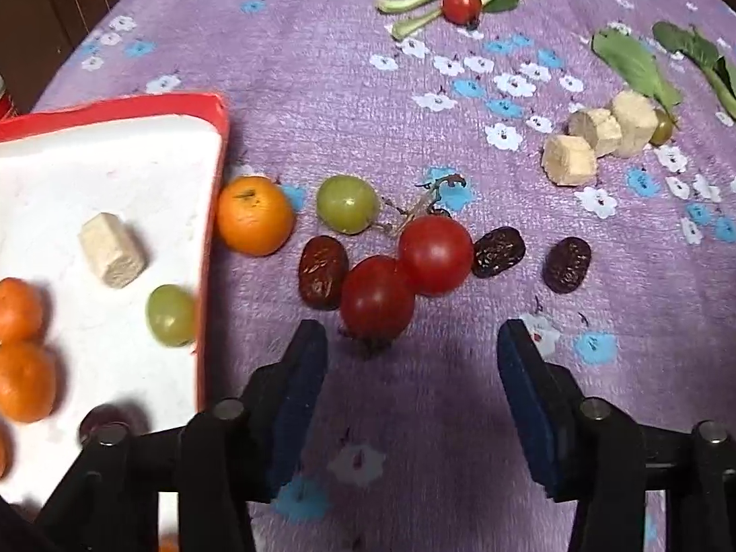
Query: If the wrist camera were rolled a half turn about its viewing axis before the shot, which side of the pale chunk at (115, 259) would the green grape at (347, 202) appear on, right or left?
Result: left
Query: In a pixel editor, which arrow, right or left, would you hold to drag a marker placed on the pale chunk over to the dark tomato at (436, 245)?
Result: right
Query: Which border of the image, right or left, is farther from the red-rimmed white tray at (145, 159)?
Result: right
